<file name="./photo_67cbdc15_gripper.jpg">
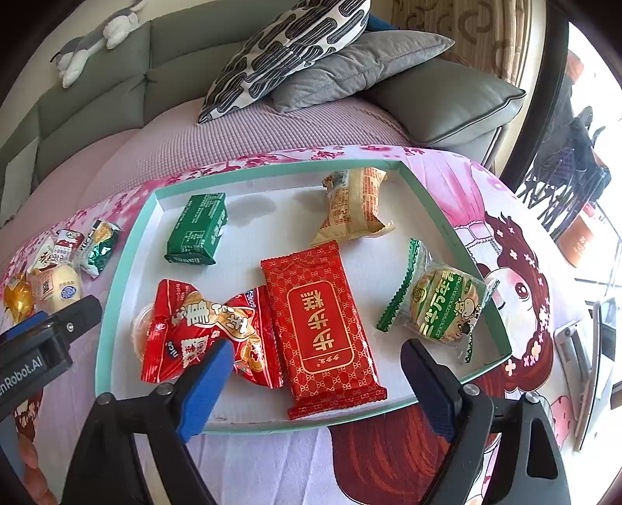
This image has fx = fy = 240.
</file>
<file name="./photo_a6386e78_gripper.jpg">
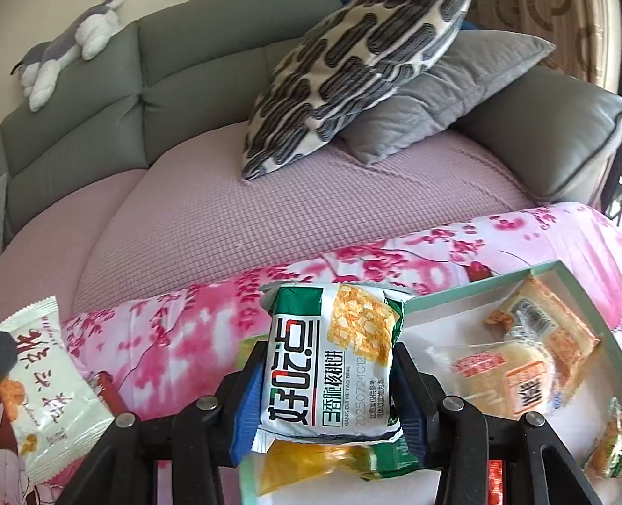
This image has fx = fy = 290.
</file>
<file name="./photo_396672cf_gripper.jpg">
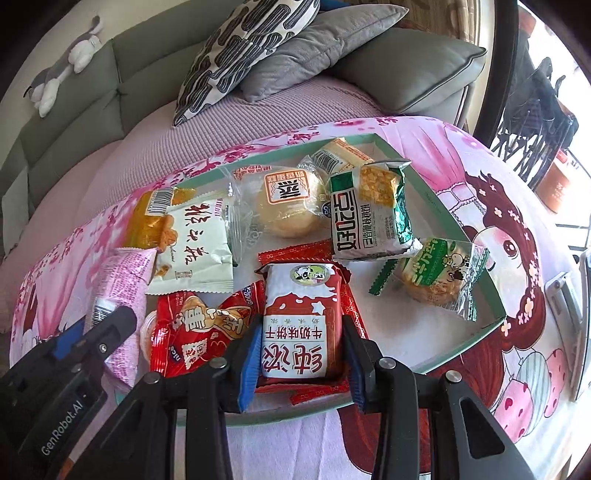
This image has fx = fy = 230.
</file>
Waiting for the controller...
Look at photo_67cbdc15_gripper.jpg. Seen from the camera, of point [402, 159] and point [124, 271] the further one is point [402, 159].
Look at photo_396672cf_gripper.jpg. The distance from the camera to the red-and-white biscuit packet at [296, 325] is 0.106 m.
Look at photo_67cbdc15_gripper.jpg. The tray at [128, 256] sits 0.171 m from the camera.
